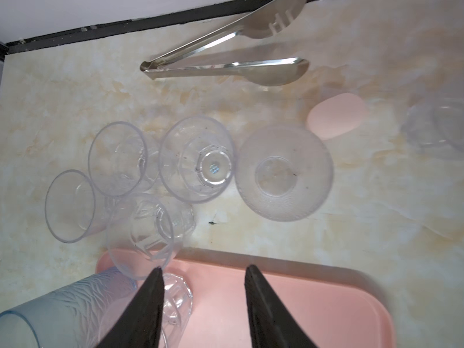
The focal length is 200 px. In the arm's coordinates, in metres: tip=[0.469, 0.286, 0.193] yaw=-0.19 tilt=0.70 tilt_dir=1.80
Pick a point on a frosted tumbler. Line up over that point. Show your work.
Frosted tumbler: at (58, 320)
Spot straight below the gripper: (246, 227)
Gap right in the image ≈ -0.164 m
Gap up in the image ≈ -0.071 m
Image right, in the arm's axes = (cos(yaw), sin(yaw)) = (cos(-0.19), sin(-0.19)) = (0.982, -0.189)
Image up, in the arm's axes = (-sin(yaw), cos(yaw)) = (0.189, 0.982)
Move = gap right * image right + gap up * image up = -0.164 * (0.982, -0.189) + (-0.071) * (0.189, 0.982) = (-0.174, -0.039) m
New position = tip + move = (0.469, 0.286) + (-0.174, -0.039) = (0.295, 0.247) m
Distance to move = sqrt((-0.174)^2 + (-0.039)^2) = 0.178 m
Lined up already (within 0.02 m)? 0.178 >= 0.02, so no
